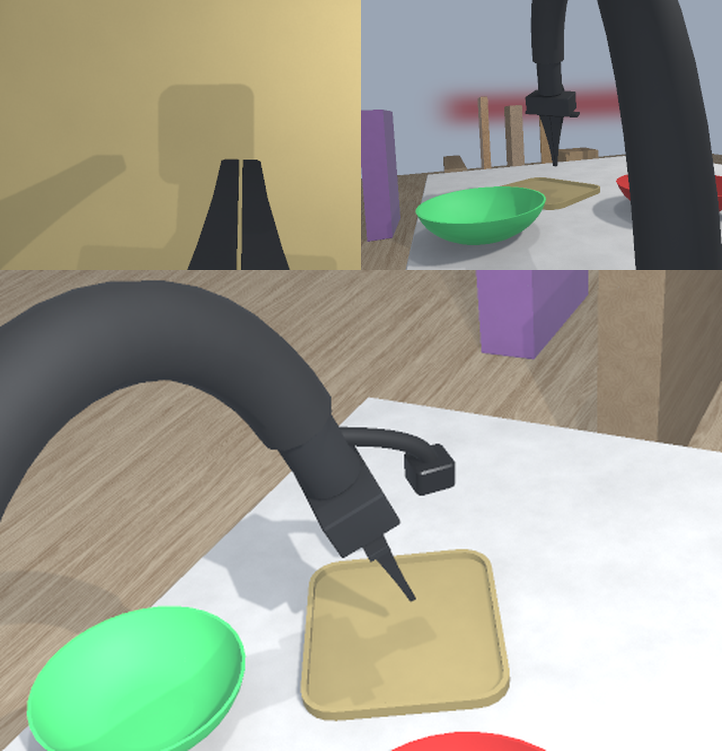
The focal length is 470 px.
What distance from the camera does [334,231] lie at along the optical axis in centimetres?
16.7

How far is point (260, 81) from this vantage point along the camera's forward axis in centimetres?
16.7

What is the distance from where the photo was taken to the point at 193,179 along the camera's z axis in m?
0.18

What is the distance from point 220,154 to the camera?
17.4cm

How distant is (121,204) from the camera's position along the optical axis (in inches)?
7.29

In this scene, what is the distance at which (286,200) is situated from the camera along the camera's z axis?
0.17 metres

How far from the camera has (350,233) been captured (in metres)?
0.17
